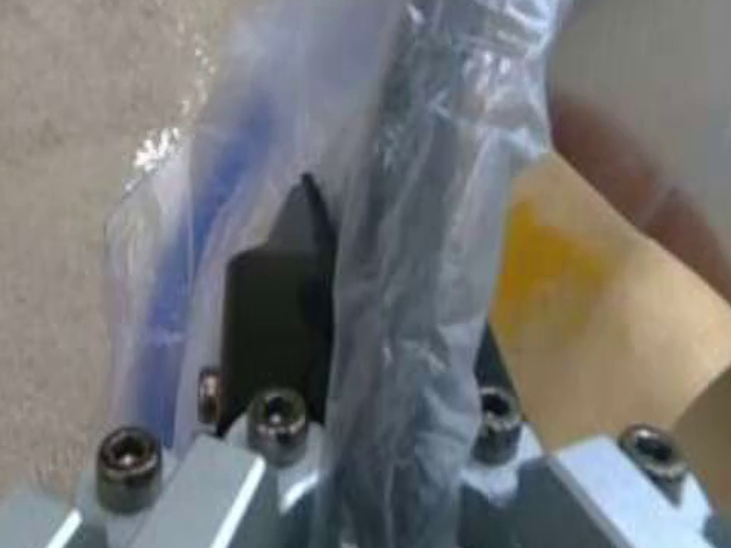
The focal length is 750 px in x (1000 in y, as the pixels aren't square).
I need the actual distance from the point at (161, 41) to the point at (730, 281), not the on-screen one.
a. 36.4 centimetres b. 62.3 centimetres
a.
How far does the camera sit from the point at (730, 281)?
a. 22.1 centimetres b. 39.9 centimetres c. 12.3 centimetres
a.
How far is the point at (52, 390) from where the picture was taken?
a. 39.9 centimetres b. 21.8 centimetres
a.
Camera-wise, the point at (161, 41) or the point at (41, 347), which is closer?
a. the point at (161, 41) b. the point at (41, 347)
b.
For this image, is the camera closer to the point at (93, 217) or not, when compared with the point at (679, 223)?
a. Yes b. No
b.
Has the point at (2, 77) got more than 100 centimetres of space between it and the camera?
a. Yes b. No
b.
